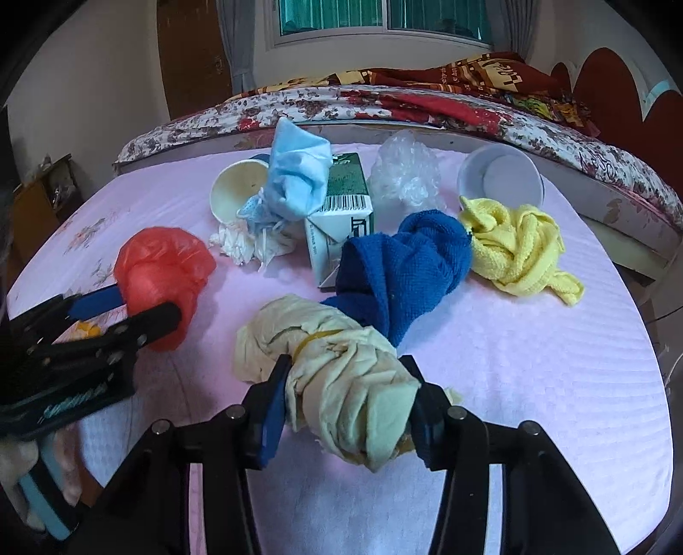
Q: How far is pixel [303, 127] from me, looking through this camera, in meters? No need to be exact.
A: approx. 0.45 m
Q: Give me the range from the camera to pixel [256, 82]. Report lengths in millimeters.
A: approx. 1453 mm
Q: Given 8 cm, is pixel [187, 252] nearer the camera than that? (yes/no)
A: no
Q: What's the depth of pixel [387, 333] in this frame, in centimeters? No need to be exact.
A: approx. 12 cm
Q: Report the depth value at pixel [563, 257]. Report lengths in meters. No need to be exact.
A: approx. 0.18 m
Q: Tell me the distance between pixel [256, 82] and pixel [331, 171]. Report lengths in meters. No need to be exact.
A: approx. 2.11 m
